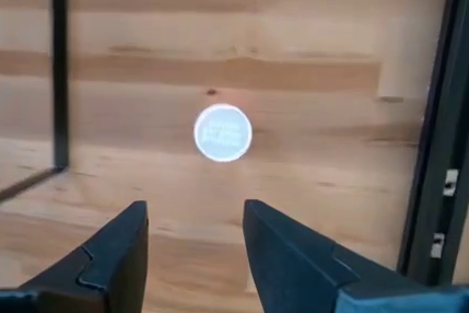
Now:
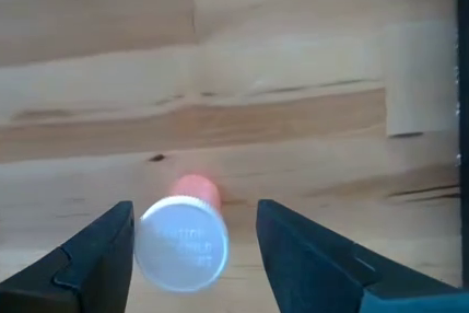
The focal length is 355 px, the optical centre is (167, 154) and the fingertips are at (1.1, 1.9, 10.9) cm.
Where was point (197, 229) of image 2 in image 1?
[234, 123]
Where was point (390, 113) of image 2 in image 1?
[382, 81]
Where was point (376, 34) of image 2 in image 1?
[381, 24]
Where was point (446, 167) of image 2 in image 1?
[413, 126]
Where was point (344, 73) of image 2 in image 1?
[353, 49]
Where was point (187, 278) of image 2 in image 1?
[222, 153]
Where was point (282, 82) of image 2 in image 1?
[308, 50]
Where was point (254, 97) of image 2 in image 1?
[286, 58]
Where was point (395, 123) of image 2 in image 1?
[383, 89]
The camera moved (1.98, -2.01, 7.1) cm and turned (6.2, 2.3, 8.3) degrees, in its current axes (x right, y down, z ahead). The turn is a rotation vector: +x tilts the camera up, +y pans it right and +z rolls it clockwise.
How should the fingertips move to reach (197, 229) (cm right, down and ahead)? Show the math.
Same point in image 1: (234, 123)
Lens distortion: small
With the camera's turn undone = (234, 123) rotated by (-6.2, -2.3, -8.3) degrees = (217, 153)
Disparity in y = 153 - 229 = -76 px
Pixels from centre = 153 - 154 = -1 px
Depth = (focal length · move down - pixels from centre · move ahead) / disparity = (355 · (-2.01) - (-1) · 7.1) / (-76) = (-713.55 - (-7.1)) / (-76) = -706.45 / (-76) = 9.3 cm
Right of the camera = (x - centre x) · depth / focal length = (197 - 167) · 9.3 / 355 = 0.8 cm
Down from the camera = (y - centre y) · depth / focal length = (229 - 154) · 9.3 / 355 = 2.0 cm
From the fingertips = (right, down, depth) - fingertips = (0.8, 2.0, 9.3) - (1.1, 1.9, 10.9) = (-0.3, 0.1, -1.6) cm
Between the fingers? yes
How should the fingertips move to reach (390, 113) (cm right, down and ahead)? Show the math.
Same point in image 1: (382, 81)
Lens distortion: small
With the camera's turn undone = (382, 81) rotated by (-6.2, -2.3, -8.3) degrees = (350, 94)
Disparity in x = 350 - 390 = -40 px
Pixels from centre = 350 - 167 = 183 px
Depth = (focal length · move right - pixels from centre · move ahead) / disparity = (355 · 1.98 - 183 · 7.1) / (-40) = (702.9 - 1299.3) / (-40) = -596.4 / (-40) = 14.9 cm
Right of the camera ≈ 9.5 cm
Down from the camera ≈ -1.8 cm
From the fingertips = (right, down, depth) - fingertips = (9.5, -1.8, 14.9) - (1.1, 1.9, 10.9) = (8.4, -3.7, 4.0) cm
Between the fingers? no
